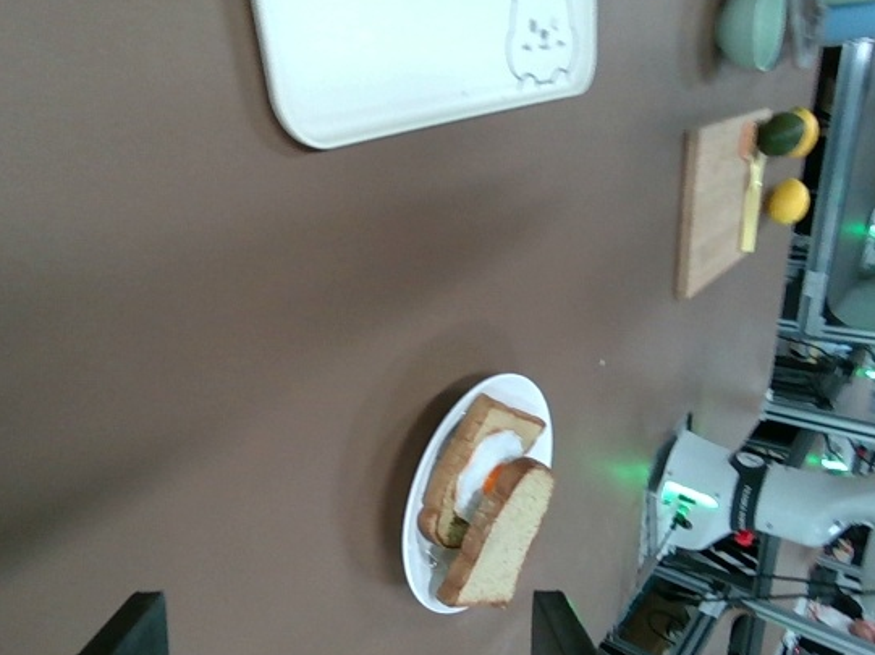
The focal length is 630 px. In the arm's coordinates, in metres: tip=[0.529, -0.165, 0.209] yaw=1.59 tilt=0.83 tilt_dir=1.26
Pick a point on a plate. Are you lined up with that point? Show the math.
Plate: pixel (429, 565)
Where the gripper would land, going straight down: (54, 405)
Gap right in the picture ~ 0.264 m
Gap up in the picture ~ -0.229 m
Picture right, in the arm's axes = (cos(yaw), sin(yaw)) = (cos(1.59), sin(1.59)) = (-0.019, 1.000)
Picture up, in the arm's axes = (-sin(yaw), cos(yaw)) = (-1.000, -0.019)
Move = gap right * picture right + gap up * picture up = 0.264 * (-0.019, 1.000) + (-0.229) * (-1.000, -0.019) = (0.224, 0.268) m
New position = tip + move = (0.529, -0.165) + (0.224, 0.268) = (0.753, 0.103) m
Length of the move = sqrt(0.224**2 + 0.268**2) = 0.349 m
Lined up (within 0.02 m)? 0.349 >= 0.02, so no
